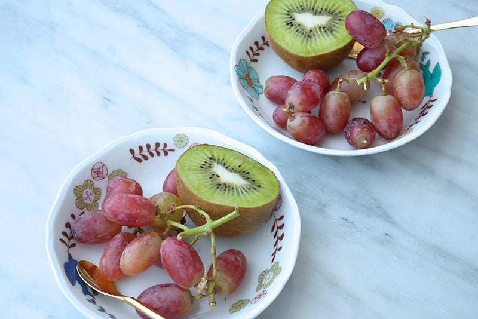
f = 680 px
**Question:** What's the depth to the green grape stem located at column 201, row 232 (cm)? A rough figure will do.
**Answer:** Approx. 31cm

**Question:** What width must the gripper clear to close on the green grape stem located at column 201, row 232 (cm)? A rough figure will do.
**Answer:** Approx. 3cm

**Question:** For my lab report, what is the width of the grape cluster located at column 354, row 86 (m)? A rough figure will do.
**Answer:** Approx. 0.07m

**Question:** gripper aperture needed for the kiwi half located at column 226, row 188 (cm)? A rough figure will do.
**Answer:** Approx. 5cm

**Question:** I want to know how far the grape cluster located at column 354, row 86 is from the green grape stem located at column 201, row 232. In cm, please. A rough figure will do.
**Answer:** Approx. 13cm

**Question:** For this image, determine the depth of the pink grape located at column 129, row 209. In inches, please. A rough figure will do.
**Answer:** Approx. 12in

